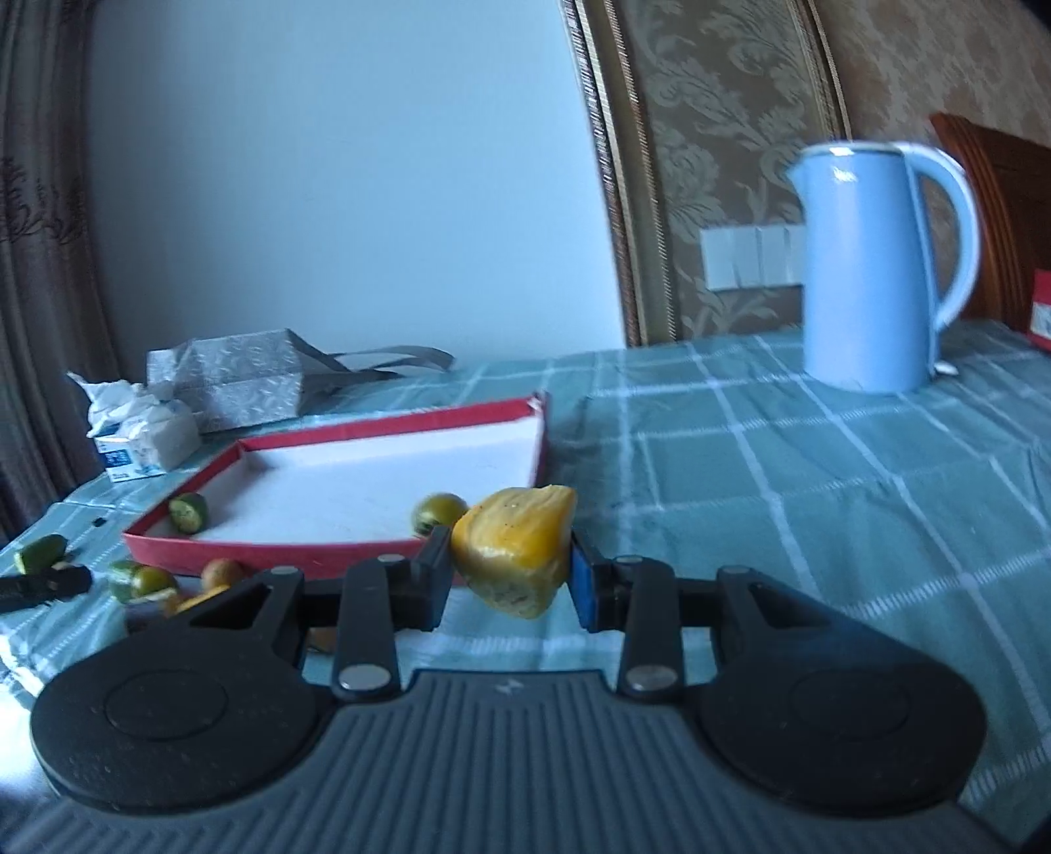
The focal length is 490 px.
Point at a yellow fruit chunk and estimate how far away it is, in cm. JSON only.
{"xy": [516, 549], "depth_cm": 12.1}
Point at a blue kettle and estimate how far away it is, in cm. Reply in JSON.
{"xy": [874, 263], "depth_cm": 33.0}
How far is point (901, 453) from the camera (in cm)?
26.2
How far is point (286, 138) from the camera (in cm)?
75.8
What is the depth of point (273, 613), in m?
0.071
